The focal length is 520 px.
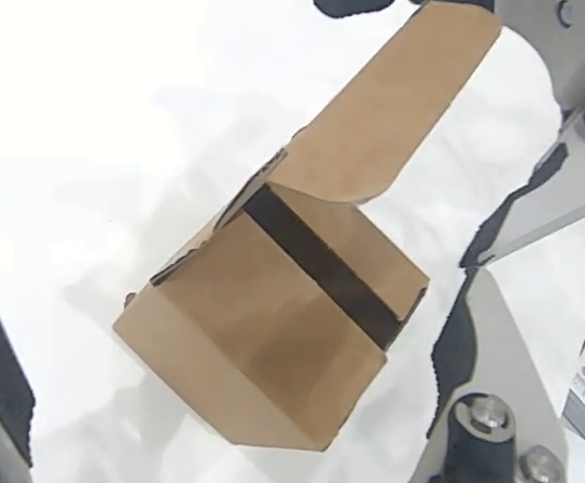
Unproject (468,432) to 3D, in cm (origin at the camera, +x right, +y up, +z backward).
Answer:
(2.7, -2.9, -8.2)

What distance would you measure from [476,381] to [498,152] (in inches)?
12.83

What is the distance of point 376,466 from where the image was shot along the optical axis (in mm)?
266

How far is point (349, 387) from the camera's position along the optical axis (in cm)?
17.3

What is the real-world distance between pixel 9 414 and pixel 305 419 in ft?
0.325

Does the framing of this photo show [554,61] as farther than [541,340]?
No

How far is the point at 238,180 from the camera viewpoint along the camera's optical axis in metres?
0.283

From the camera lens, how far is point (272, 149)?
0.300m

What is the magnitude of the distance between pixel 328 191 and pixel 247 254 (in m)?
0.086

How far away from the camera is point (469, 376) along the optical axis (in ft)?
0.319

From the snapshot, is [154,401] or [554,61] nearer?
[554,61]

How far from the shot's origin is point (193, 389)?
20.7 cm

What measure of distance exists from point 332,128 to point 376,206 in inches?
8.87

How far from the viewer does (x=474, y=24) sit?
124 millimetres

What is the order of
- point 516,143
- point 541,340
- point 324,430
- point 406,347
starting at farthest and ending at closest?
point 516,143 → point 541,340 → point 406,347 → point 324,430

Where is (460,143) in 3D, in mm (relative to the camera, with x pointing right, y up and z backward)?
(114, 67, -374)

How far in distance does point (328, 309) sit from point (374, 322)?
0.018 m

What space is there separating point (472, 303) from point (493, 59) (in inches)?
14.41

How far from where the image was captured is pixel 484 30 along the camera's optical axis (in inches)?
4.88

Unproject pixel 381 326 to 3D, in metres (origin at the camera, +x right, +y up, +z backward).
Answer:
(0.031, -0.030, -0.187)

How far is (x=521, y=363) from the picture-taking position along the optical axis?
0.326 ft

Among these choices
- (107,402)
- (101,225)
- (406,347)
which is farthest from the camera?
(406,347)

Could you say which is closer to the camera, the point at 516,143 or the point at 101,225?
the point at 101,225
